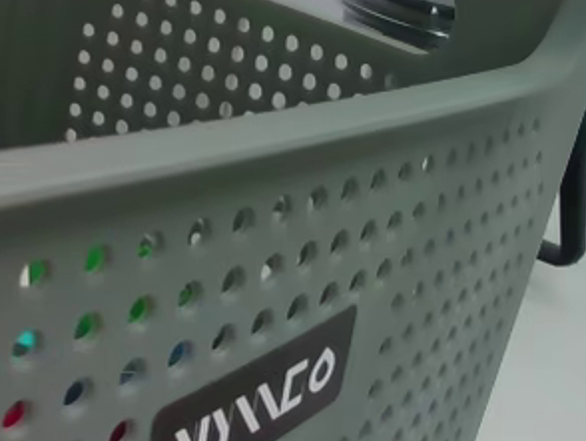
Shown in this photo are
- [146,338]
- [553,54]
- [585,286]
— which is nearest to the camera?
[146,338]

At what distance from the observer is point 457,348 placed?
0.975 ft

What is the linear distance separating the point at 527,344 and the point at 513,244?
0.21 meters

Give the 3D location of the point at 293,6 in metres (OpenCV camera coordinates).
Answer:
(0.000, -0.072, 0.411)

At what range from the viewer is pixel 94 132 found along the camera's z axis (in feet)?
1.50

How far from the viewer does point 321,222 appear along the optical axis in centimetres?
20.7

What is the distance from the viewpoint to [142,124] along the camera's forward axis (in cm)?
44.7

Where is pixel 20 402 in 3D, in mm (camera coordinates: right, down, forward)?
(-35, 24, 163)

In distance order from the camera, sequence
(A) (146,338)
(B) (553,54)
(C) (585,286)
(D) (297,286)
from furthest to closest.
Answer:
(C) (585,286), (B) (553,54), (D) (297,286), (A) (146,338)

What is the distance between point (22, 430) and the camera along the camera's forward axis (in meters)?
0.17

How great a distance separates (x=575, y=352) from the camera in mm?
515

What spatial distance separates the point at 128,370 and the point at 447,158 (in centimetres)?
9.2

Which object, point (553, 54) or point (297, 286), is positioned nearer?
point (297, 286)

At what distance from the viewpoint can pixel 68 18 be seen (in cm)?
44.9

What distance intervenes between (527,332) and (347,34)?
0.19 metres

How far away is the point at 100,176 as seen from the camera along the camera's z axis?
5.71 inches

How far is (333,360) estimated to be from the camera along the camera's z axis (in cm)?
23.1

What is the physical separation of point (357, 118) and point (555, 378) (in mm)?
322

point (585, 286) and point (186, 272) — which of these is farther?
point (585, 286)

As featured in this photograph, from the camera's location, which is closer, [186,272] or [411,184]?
[186,272]

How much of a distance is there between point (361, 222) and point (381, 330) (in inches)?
1.40

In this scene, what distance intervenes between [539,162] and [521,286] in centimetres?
4.5

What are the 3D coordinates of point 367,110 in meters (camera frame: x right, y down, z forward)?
(0.012, -0.018, 0.196)
